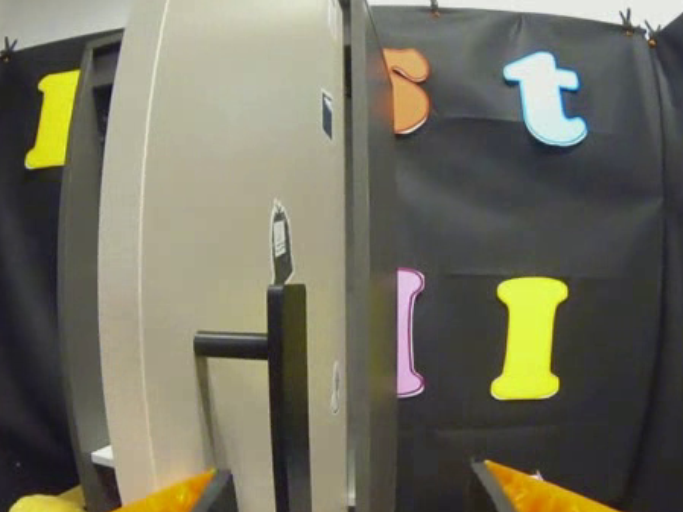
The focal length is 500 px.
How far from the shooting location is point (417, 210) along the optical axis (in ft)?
3.32

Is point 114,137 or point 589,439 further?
point 589,439

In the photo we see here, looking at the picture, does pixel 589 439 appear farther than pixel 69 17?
No

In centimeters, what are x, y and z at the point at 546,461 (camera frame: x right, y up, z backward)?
(46.6, -52.9, -94.9)

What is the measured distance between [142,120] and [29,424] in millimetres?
1218

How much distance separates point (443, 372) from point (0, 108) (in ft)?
4.69

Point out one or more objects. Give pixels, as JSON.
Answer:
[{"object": "open cabinet door", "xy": [219, 304]}]

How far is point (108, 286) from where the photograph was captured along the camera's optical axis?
0.437 feet

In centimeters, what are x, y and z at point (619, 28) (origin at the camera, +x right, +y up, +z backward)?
(75.0, 69.9, -102.8)

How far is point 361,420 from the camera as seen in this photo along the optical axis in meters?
0.44

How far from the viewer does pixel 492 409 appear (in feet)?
3.18

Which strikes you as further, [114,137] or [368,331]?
[368,331]

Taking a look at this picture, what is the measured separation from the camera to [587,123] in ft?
3.29

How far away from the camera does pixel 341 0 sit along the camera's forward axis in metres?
0.48

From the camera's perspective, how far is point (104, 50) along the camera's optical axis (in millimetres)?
575

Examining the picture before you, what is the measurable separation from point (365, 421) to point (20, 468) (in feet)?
3.60

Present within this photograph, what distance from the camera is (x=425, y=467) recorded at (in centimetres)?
97.1

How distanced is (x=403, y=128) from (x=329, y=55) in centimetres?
64.4
